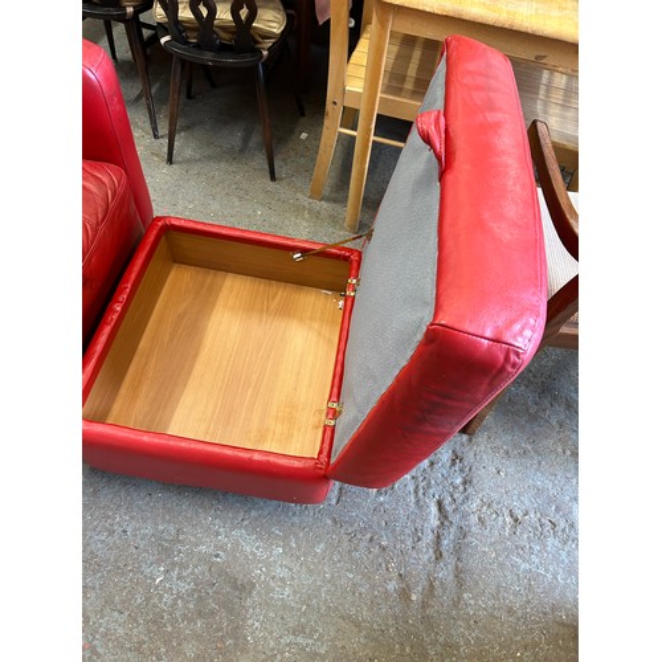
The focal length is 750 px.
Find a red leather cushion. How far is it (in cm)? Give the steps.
Location: (105, 235)
Endpoints: (85, 340), (111, 164)
Apparent size = √((111 − 85)² + (340 − 164)²) = 178 px
Physical size ≈ 35.1 cm
Distance = focal length × physical size / apparent size = 750 × 35.1 / 178 = 147.9 cm
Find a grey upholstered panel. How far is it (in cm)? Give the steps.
Location: (396, 278)
Endpoints: (332, 457), (444, 60)
Apparent size = √((444 − 332)² + (457 − 60)²) = 412 px
Physical size ≈ 63.4 cm
Distance = focal length × physical size / apparent size = 750 × 63.4 / 412 = 115.4 cm
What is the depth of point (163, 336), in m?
1.571
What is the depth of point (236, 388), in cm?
151.5
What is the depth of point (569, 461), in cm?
171.1
